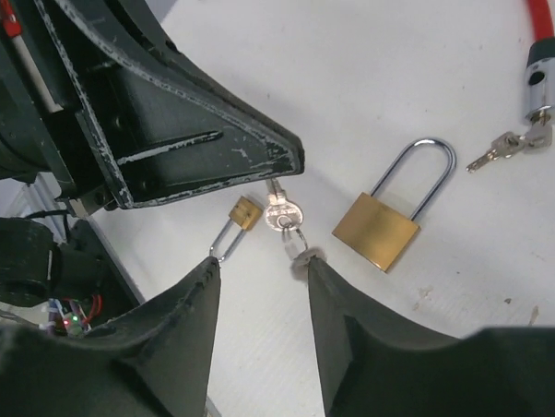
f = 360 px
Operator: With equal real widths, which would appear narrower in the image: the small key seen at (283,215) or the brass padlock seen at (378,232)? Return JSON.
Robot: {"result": "the brass padlock"}
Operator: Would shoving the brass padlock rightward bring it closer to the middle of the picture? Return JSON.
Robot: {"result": "no"}
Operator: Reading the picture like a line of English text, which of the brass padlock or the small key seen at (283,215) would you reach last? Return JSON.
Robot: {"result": "the brass padlock"}
